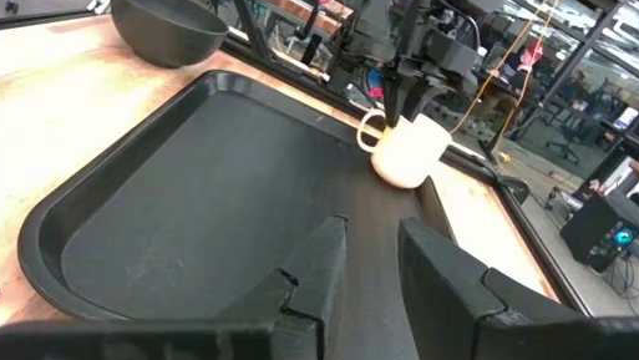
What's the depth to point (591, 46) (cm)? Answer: 377.3 cm
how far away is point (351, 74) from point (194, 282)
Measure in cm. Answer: 52.6 cm
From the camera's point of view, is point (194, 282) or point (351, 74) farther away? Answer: Point (351, 74)
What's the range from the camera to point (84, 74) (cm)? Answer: 44.6 cm
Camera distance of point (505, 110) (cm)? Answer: 359.3 cm
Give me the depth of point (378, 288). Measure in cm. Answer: 36.9 cm
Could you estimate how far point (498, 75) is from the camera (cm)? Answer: 362.2 cm
